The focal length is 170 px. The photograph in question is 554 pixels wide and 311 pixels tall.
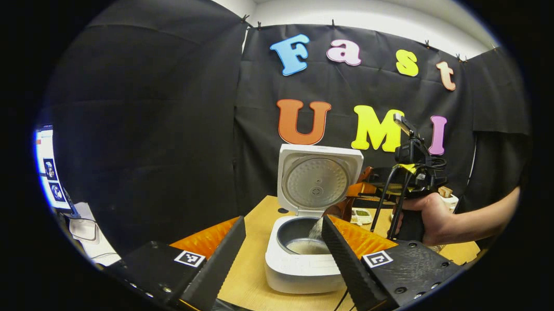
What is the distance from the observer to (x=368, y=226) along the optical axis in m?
0.565

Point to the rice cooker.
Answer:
(304, 264)

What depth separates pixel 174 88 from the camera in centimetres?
60.7

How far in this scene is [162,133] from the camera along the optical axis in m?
0.619

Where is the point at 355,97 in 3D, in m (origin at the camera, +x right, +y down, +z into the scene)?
(0.440, -0.372, 0.815)

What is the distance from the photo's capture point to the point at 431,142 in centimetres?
67.5

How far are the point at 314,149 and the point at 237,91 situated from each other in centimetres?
76.1

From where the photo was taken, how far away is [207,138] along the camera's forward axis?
84.1cm

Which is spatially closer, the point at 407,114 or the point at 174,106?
the point at 174,106

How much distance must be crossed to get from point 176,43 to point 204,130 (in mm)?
558

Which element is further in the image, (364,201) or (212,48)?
(364,201)

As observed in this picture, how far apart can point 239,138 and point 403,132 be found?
0.991 m

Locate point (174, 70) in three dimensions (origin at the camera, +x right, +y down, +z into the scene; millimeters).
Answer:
(-495, -438, 572)

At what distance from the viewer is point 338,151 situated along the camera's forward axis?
397 millimetres

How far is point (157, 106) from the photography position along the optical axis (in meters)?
0.563

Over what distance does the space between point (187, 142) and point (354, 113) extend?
2.970 feet

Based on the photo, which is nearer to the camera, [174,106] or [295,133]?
[174,106]

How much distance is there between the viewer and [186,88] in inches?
26.08
